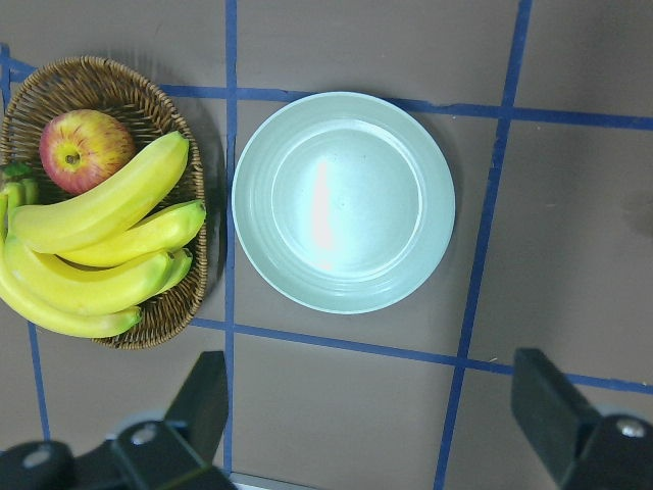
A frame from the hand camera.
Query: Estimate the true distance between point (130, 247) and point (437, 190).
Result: 270 mm.
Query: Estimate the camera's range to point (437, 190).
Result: 406 mm.
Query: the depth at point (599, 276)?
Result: 419 mm.
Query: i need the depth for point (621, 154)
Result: 388 mm.
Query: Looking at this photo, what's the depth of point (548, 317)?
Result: 438 mm.
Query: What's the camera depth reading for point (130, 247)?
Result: 416 mm.
